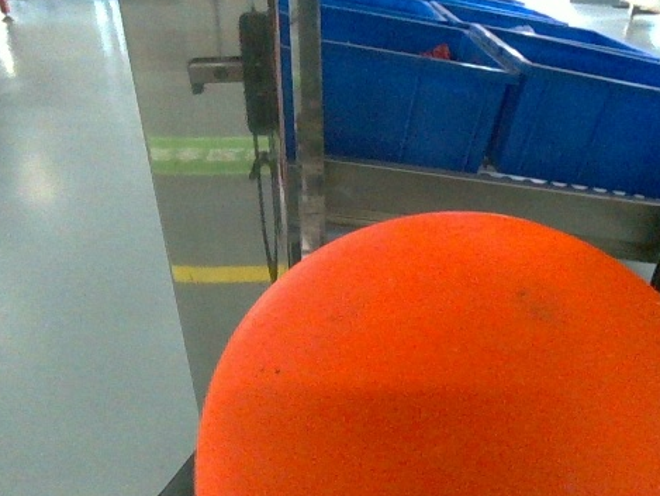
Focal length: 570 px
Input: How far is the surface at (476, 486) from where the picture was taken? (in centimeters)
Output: 6.0 centimeters
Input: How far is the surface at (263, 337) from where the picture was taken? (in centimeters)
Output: 7.6 centimeters
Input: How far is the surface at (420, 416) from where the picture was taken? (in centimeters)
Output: 6.4 centimeters
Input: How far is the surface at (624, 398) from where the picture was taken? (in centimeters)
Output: 6.4 centimeters
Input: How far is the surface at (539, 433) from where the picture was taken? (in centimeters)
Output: 6.1 centimeters
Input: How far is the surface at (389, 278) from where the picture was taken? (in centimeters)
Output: 7.6 centimeters
